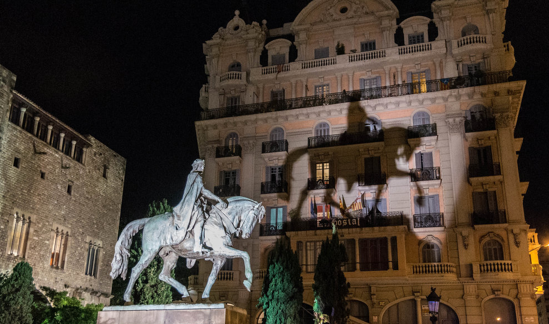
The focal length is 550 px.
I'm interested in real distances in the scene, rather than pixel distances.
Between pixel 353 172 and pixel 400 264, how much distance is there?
7060 millimetres

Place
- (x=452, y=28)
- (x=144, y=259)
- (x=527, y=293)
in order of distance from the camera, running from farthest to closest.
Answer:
(x=452, y=28)
(x=527, y=293)
(x=144, y=259)

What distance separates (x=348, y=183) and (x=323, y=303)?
12.5 metres

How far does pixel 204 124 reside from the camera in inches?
1609

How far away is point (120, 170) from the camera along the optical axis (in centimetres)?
4618

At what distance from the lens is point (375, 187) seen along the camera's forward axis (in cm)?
3589

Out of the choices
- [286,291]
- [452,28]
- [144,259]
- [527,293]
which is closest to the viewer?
[144,259]

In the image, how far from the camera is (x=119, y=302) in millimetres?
36556

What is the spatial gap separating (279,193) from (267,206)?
57.7 inches

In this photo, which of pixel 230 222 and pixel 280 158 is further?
pixel 280 158

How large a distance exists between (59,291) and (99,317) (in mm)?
25077

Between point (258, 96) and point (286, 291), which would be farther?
point (258, 96)

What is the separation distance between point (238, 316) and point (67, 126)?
2981cm

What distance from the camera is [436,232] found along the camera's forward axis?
33800 millimetres

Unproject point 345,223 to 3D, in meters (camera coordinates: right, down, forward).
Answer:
(4.52, 3.90, 34.96)

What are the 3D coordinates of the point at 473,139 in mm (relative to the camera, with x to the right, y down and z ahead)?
(12818, -1470, 35206)

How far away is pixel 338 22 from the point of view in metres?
40.7

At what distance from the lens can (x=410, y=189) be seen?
3526 cm

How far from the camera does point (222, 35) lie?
142 feet

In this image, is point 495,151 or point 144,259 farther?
point 495,151

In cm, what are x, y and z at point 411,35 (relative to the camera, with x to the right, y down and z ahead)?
(987, -912, 3953)

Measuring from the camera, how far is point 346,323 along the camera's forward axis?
84.5 feet

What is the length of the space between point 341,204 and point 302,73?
414 inches
